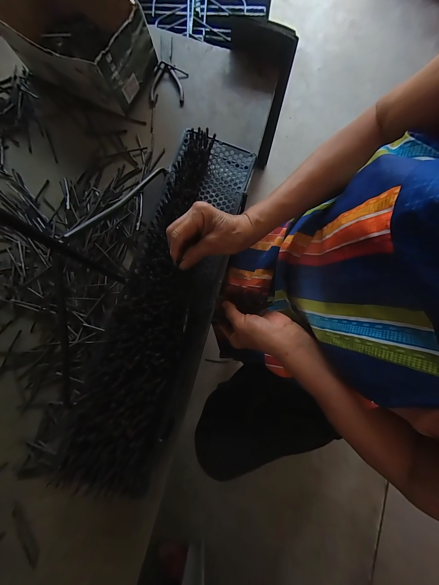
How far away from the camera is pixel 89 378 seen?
330 mm

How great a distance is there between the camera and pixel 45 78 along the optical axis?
558 millimetres

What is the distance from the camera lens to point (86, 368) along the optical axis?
438 millimetres

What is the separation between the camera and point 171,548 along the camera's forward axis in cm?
81.5

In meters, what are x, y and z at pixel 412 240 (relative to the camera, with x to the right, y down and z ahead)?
(0.132, -0.035, 0.156)

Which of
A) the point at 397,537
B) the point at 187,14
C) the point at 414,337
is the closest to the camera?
the point at 414,337

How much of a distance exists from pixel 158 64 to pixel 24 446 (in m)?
0.866

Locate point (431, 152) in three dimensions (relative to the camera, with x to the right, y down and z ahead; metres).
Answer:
(0.179, -0.118, 0.192)

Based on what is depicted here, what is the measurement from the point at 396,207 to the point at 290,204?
155mm

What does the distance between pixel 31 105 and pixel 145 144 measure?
1.004ft

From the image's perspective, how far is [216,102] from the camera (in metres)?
0.537

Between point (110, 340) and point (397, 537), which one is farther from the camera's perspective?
point (397, 537)

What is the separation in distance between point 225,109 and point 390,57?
143.7cm

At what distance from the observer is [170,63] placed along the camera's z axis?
1.822ft

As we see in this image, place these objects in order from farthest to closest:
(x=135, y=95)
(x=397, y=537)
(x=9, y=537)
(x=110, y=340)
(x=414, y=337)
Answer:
(x=397, y=537), (x=135, y=95), (x=9, y=537), (x=110, y=340), (x=414, y=337)

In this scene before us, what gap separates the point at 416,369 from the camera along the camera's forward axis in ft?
0.598

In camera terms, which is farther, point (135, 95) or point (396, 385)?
point (135, 95)

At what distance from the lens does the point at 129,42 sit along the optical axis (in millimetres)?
455

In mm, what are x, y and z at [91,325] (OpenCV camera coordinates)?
(-251, 64, 446)

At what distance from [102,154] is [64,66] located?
16.4 centimetres

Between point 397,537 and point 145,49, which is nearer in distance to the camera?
point 145,49

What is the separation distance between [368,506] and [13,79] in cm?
181.0

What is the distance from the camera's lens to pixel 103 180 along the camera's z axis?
51.4 cm
